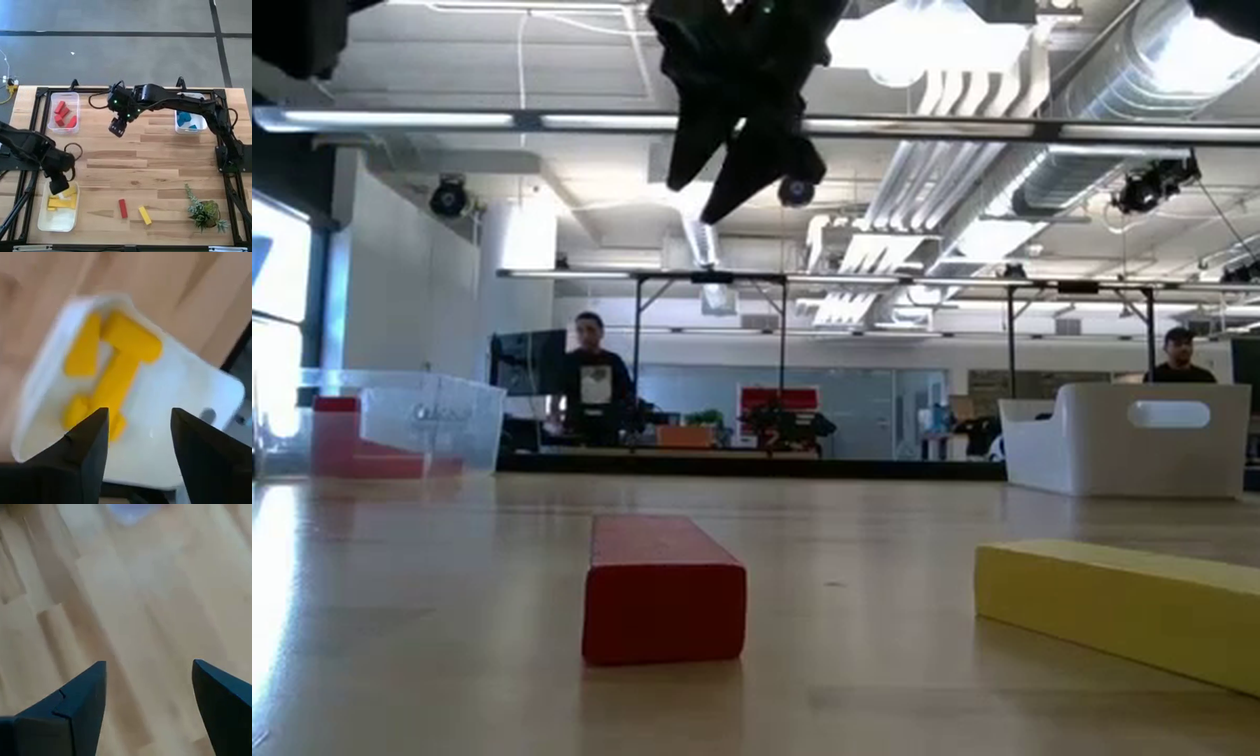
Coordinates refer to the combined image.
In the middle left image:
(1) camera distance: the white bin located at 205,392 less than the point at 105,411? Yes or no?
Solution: No.
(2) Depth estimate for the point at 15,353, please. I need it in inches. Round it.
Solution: 8 inches.
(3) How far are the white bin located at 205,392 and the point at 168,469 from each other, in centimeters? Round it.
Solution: 10 centimeters.
